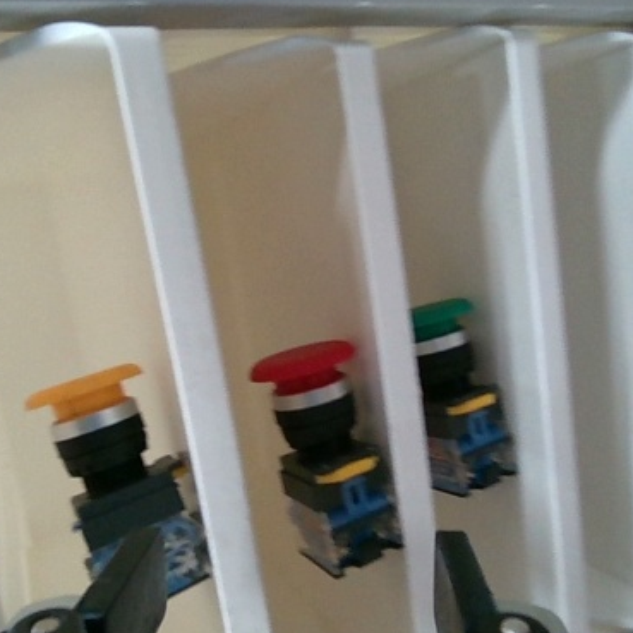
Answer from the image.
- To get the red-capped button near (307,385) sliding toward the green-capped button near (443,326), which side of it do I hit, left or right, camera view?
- Left
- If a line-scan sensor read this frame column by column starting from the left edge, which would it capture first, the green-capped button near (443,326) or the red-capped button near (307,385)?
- The red-capped button
